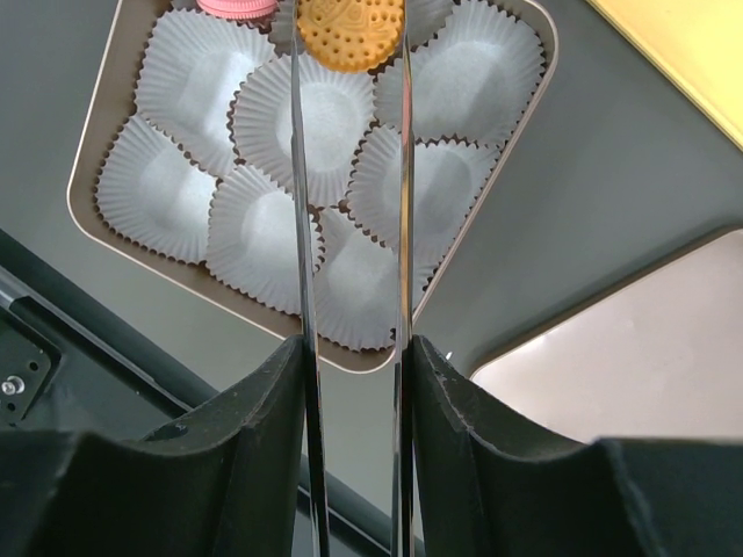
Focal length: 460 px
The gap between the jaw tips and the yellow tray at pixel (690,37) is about 22.3 centimeters.
